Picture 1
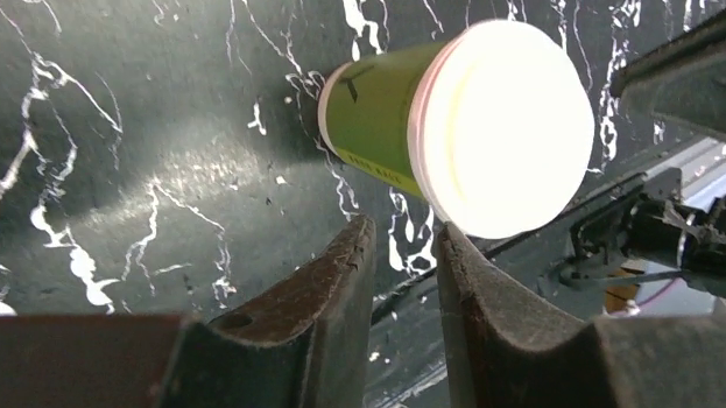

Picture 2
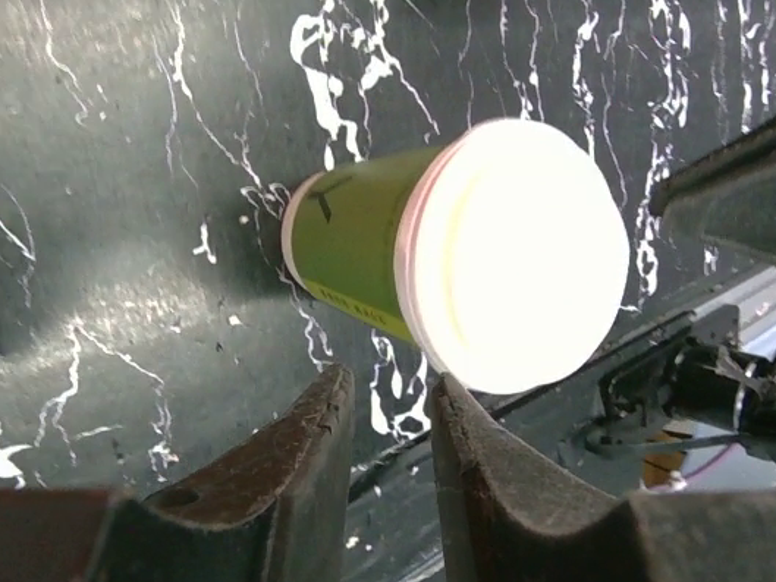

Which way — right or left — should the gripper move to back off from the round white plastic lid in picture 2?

Left.

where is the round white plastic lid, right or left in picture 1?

Right.

